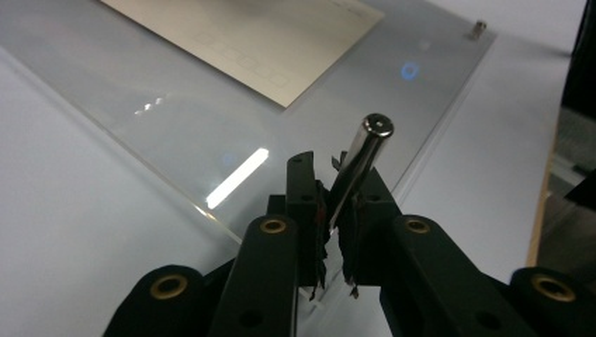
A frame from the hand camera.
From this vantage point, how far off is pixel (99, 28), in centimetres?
17.3 cm
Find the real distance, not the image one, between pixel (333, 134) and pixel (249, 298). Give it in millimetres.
114 mm
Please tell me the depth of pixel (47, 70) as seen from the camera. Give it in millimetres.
149 mm
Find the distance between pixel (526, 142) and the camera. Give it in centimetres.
17.6 cm
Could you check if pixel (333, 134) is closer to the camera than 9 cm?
No
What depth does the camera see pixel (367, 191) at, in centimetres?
8.5 cm
